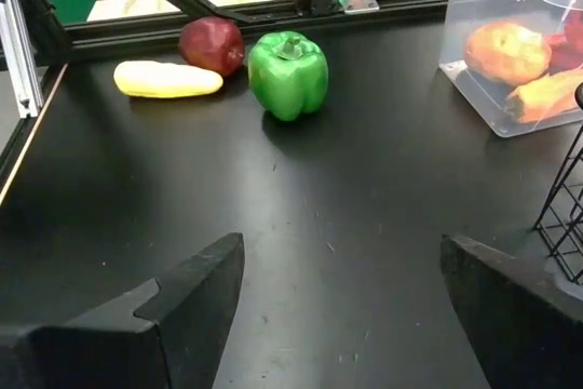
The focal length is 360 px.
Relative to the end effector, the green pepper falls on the left.
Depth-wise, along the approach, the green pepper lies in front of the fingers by 26.7 centimetres.
